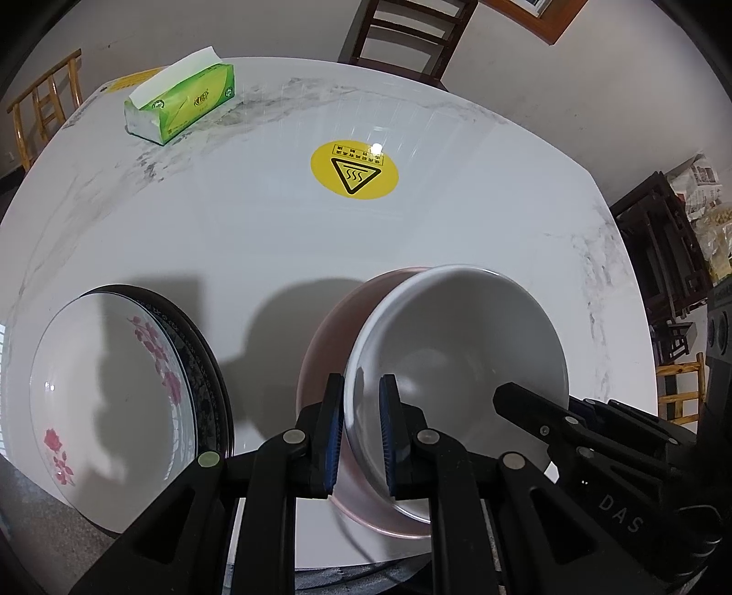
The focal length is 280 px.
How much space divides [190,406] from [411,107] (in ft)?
1.579

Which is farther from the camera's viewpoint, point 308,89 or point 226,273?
point 308,89

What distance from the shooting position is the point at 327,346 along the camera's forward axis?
0.147m

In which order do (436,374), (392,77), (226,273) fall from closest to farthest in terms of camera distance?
(436,374), (226,273), (392,77)

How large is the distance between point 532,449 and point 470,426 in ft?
0.150

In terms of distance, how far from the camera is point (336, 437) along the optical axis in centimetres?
8.2

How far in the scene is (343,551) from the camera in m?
0.160

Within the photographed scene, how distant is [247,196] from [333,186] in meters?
0.086

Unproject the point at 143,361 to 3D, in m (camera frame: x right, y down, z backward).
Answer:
(-0.158, 0.036, -0.153)

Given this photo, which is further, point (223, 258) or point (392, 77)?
point (392, 77)

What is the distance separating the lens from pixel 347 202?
0.261 m

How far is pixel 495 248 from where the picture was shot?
11.67 inches

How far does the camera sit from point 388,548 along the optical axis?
0.169 meters

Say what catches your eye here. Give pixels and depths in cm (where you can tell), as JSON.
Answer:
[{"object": "green tissue pack", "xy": [182, 105], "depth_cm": 20.8}, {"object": "dark patterned plate", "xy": [208, 366], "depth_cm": 16.0}, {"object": "pink bowl", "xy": [327, 330], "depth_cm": 14.9}, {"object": "white bowl", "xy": [457, 330], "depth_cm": 15.3}, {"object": "white flowered plate", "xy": [105, 366]}, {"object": "yellow heat-warning sticker", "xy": [354, 169], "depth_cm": 28.0}]

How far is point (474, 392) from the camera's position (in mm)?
156

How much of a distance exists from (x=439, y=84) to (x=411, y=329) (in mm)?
1074

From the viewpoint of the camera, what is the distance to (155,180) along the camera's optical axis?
0.215 meters

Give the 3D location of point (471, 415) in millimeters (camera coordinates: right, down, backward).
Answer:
(65, 64, -154)
